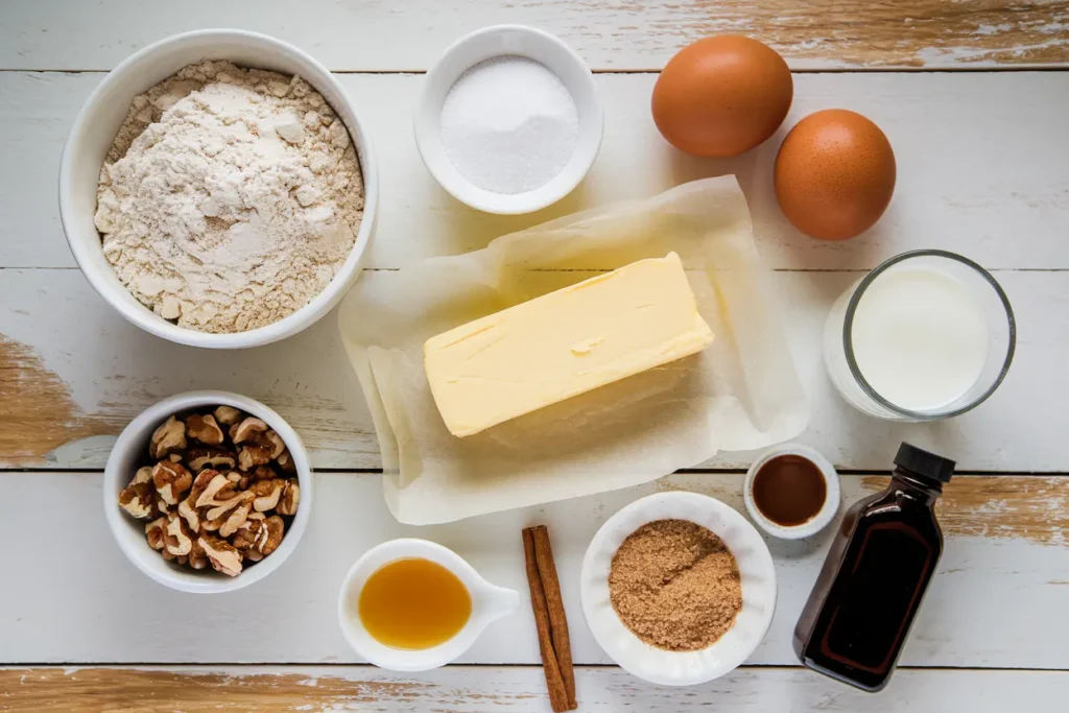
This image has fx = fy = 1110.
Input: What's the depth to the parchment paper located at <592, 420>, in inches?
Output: 18.2 in
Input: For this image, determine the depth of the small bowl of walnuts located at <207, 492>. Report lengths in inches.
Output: 17.0 in
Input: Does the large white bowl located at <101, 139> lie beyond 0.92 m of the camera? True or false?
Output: false
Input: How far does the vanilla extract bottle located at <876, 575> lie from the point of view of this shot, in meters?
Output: 0.433 m
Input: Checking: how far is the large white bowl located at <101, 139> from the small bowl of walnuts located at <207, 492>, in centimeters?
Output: 14.0 cm
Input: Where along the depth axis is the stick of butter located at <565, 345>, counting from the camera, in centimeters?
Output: 43.4 cm
